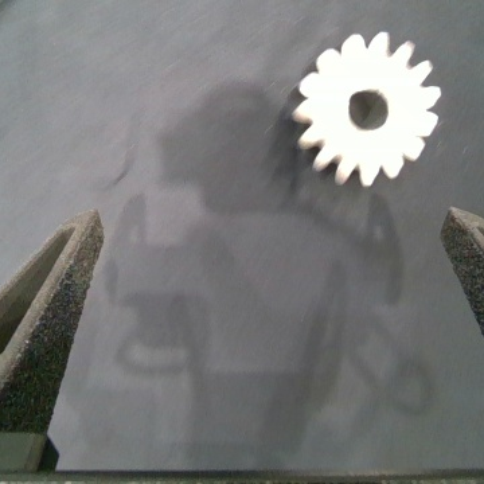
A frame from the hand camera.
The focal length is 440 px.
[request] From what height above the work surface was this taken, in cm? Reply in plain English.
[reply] It's 19.1 cm up.
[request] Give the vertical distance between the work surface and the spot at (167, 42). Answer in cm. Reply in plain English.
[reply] Its height is 0.0 cm.
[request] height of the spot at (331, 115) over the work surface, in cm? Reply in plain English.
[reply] It's 1.9 cm up.
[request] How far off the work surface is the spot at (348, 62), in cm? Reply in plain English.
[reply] Its height is 1.9 cm.
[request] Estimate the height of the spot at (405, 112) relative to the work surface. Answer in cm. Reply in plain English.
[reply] Its height is 1.9 cm.
